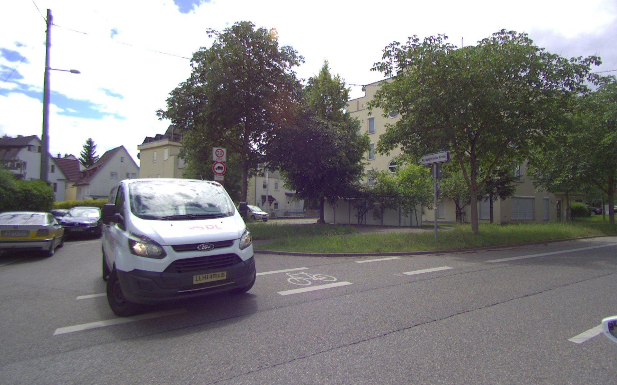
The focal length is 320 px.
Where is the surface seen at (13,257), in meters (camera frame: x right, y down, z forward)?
(-8.93, 1.81, 9.49)

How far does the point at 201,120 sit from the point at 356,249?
9.79 meters

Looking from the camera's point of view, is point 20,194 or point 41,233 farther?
point 20,194

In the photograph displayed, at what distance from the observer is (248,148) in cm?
1731

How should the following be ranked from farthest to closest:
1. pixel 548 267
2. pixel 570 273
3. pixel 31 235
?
pixel 31 235 → pixel 548 267 → pixel 570 273

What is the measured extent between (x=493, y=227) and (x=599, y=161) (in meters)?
8.44

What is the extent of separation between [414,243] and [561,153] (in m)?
15.0

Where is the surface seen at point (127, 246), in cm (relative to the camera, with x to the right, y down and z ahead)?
(-275, 75, 475)

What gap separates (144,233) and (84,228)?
13763mm

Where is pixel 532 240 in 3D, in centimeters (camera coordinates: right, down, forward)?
(875, 174, 1250)

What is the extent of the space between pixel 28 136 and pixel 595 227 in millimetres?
62309

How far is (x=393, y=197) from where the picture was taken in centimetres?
2096

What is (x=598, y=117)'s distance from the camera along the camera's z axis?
1749 cm

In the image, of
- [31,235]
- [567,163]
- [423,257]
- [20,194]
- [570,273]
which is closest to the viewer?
[570,273]

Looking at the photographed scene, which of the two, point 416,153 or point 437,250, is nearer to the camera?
point 437,250

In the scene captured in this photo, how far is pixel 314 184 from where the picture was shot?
2276 cm

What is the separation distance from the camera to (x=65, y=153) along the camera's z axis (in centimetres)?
6159

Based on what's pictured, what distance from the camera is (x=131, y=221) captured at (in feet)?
14.4

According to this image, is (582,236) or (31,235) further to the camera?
(582,236)

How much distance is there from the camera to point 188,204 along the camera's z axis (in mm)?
6193

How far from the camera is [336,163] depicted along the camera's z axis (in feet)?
62.4

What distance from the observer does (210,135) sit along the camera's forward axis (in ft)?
58.2

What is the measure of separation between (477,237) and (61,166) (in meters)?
66.5
